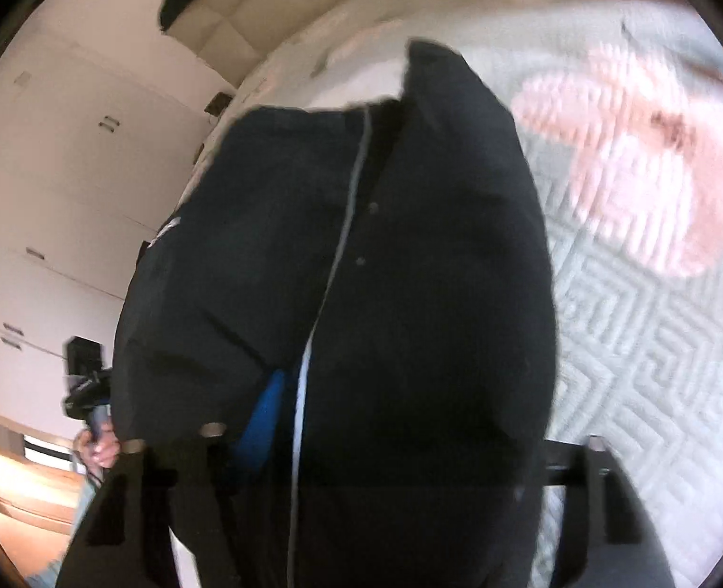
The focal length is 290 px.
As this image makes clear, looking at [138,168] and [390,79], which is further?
[138,168]

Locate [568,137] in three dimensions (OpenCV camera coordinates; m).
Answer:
(0.125, -0.096, 0.124)

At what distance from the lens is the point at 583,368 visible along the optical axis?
93 millimetres

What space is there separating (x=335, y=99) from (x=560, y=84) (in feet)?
0.912

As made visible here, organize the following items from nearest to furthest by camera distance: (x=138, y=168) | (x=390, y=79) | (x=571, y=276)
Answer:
1. (x=571, y=276)
2. (x=390, y=79)
3. (x=138, y=168)

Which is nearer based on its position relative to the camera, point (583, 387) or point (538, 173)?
point (583, 387)

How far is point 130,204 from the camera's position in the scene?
114.7cm

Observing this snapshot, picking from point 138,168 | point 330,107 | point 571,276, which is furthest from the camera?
point 138,168

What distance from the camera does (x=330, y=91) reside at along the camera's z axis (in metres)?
0.345

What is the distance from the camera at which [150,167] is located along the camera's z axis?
124.9cm

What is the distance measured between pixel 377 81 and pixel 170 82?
6.532 ft

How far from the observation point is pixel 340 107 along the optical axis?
29.9 centimetres

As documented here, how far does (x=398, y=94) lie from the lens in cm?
23.6

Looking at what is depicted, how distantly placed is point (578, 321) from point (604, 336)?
0.049 ft

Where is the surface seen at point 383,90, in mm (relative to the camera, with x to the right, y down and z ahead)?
(23, -220, 259)

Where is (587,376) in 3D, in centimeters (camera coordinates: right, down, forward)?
(9.4, 3.4, 9.0)

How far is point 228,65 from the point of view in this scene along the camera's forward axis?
1.050m

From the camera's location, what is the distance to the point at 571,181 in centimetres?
11.9

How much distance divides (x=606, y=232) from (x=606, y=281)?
0.026m

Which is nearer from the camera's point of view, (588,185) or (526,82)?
(588,185)

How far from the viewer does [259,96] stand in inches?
25.12

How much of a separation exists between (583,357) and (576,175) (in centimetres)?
9.7

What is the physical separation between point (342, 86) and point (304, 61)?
374mm
